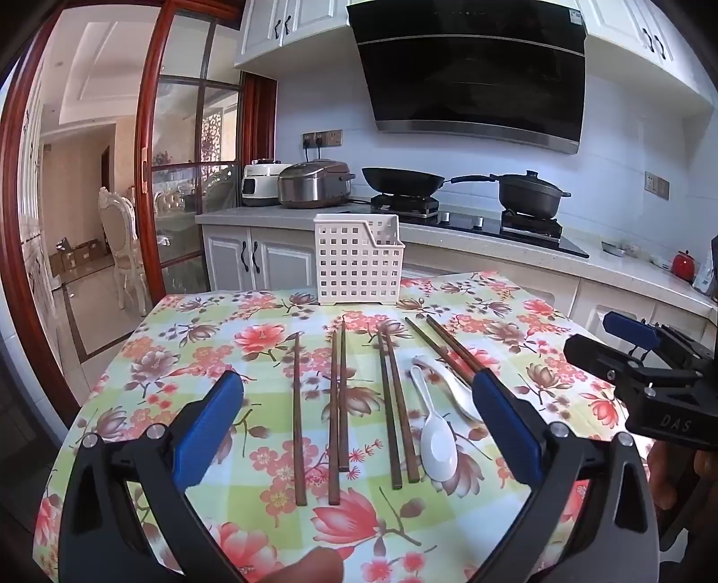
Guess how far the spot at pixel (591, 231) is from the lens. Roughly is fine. It's about 88 centimeters away.
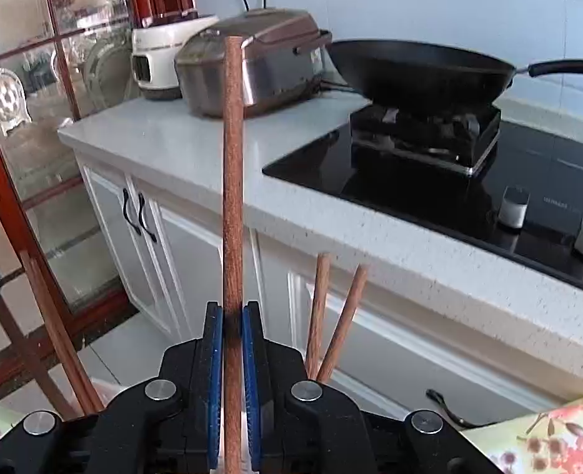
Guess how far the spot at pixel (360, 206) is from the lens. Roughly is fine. It's about 46 centimeters away.
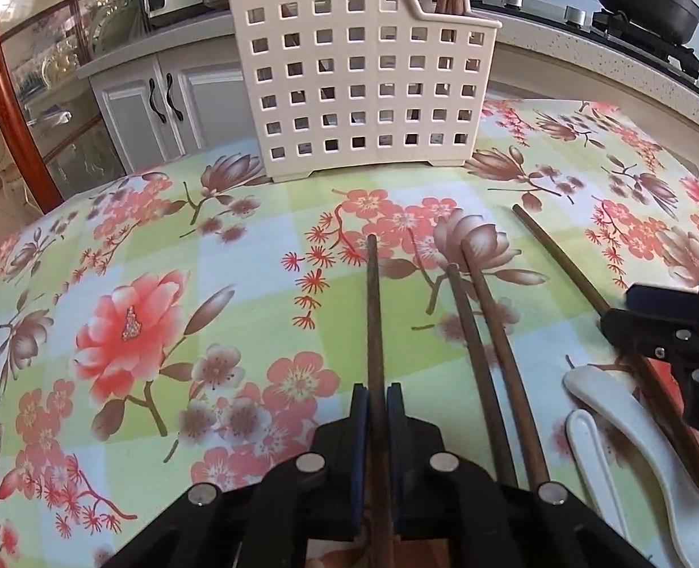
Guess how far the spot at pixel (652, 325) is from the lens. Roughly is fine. It's about 11 centimeters away.
